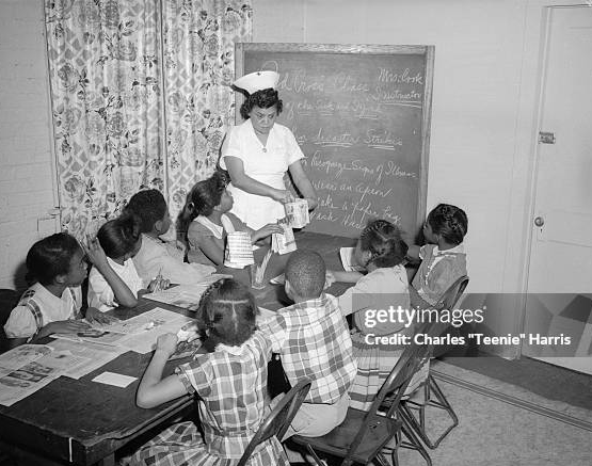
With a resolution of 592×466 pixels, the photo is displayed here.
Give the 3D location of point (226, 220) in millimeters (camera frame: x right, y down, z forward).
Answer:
(-387, -71, 3460)

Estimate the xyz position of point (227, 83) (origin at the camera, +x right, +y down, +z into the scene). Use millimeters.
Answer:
(-421, -920, 3831)

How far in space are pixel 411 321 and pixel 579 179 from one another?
1.44 m

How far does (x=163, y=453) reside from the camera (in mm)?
2154

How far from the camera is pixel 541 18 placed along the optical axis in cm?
345

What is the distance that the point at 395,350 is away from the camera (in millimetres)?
2787

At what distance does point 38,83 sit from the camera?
3.29 m

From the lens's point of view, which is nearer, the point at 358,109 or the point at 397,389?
the point at 397,389

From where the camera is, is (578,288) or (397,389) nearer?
(397,389)

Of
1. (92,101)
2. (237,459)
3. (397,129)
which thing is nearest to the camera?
(237,459)

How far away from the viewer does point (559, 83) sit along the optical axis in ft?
11.3

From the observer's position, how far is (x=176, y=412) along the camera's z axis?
2048 mm

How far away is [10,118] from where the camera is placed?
10.6ft

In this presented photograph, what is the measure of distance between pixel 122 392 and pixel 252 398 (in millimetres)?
425

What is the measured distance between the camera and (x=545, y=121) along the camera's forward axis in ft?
11.7

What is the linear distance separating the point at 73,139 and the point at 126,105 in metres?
0.35

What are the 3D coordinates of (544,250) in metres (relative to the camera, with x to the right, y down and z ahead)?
(1.45, 0.10, 3.63)

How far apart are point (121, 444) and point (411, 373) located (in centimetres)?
120

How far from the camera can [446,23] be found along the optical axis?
373cm

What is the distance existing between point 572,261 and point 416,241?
92 cm

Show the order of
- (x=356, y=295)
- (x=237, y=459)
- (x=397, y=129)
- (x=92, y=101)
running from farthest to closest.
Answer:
(x=397, y=129) → (x=92, y=101) → (x=356, y=295) → (x=237, y=459)

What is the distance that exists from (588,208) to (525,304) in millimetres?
677
